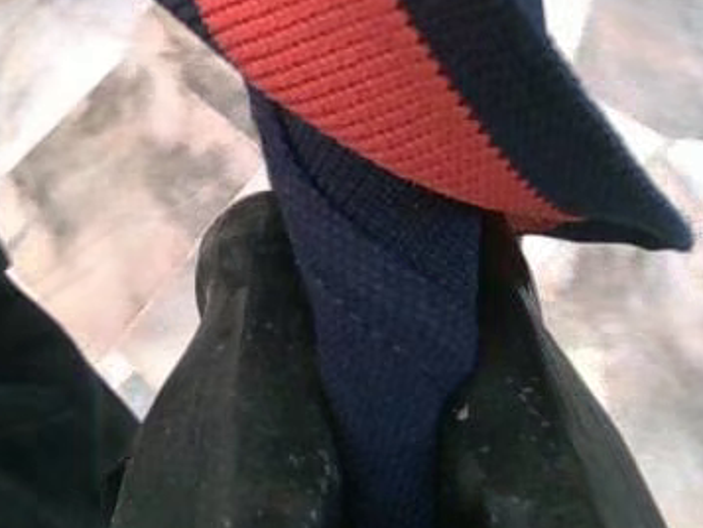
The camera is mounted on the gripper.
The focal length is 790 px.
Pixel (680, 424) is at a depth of 77.9 centimeters.
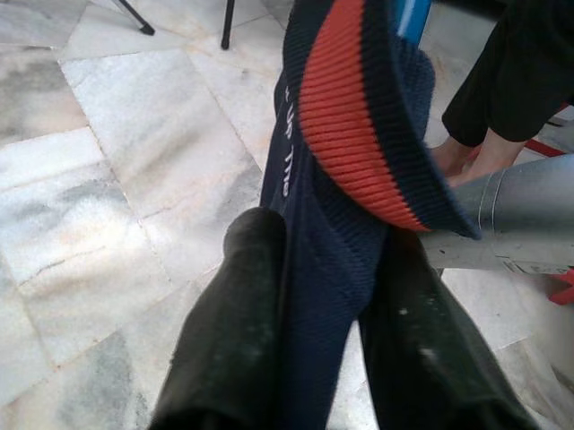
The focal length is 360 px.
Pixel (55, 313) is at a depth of 71.9 centimeters.
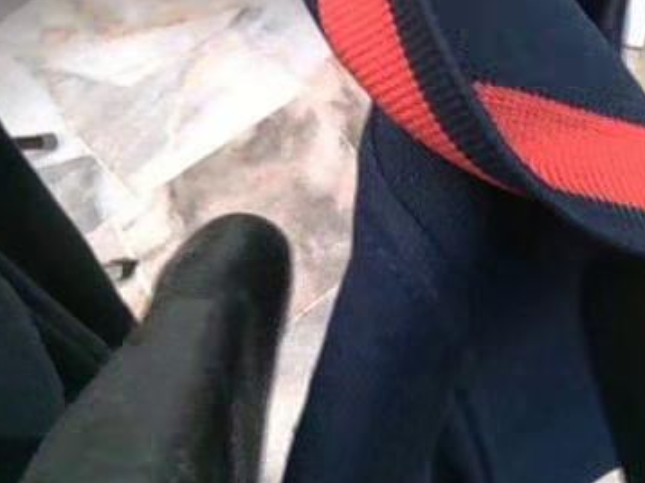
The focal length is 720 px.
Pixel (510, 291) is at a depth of 8.9 centimeters.
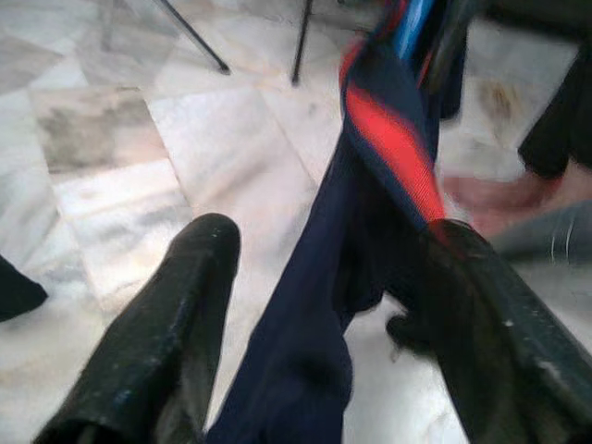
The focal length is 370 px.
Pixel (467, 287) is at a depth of 7.1 centimeters.
